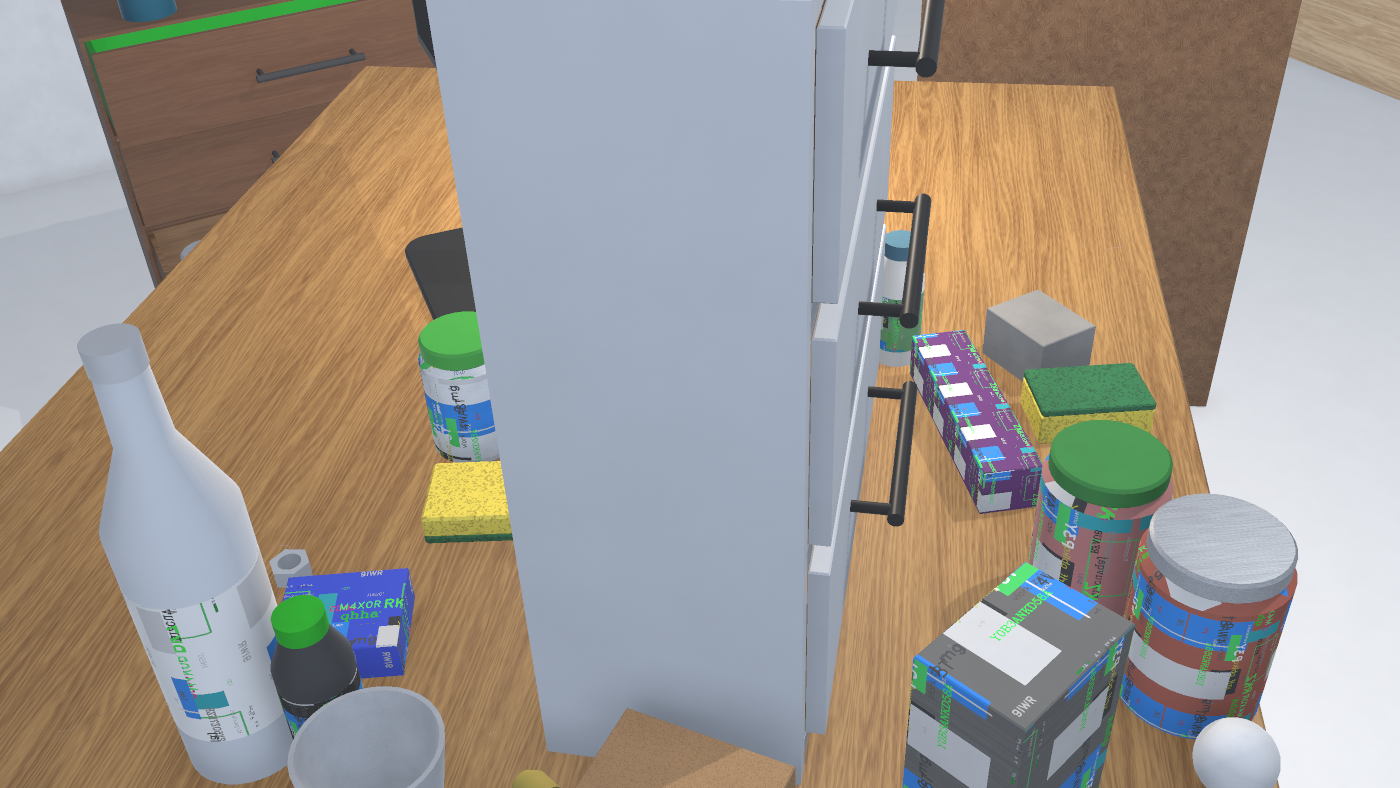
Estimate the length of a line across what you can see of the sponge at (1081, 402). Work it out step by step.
Real size ≈ 9.9 cm
Edges: (1023, 407), (1153, 398)
Size in the image = √((1153 − 1023)² + (407 − 398)²) = 130 px
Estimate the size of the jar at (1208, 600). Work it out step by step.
Real size ≈ 14.9 cm
Edges: (1175, 735), (1234, 497)
Size in the image = √((1234 − 1175)² + (735 − 497)²) = 245 px
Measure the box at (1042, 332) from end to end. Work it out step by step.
Real size ≈ 9.0 cm
Edges: (983, 347), (1087, 321)
Size in the image = √((1087 − 983)² + (347 − 321)²) = 107 px
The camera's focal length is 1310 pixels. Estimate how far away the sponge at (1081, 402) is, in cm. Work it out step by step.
Distance from the camera = focal length × real size / size in the image = 1310 × 9.9 / 130 = 99.8 cm
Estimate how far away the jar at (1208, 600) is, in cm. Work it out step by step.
Distance from the camera = focal length × real size / size in the image = 1310 × 14.9 / 245 = 79.7 cm
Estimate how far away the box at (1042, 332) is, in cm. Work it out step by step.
Distance from the camera = focal length × real size / size in the image = 1310 × 9.0 / 107 = 110.2 cm
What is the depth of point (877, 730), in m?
0.81
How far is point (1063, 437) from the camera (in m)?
0.85
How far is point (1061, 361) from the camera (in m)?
1.09
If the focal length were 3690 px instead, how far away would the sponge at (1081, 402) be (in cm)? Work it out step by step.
Distance from the camera = focal length × real size / size in the image = 3690 × 9.9 / 130 = 281.0 cm
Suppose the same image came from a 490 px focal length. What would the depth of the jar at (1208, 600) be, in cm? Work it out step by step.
Distance from the camera = focal length × real size / size in the image = 490 × 14.9 / 245 = 29.8 cm
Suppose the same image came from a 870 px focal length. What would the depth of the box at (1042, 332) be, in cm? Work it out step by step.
Distance from the camera = focal length × real size / size in the image = 870 × 9.0 / 107 = 73.2 cm
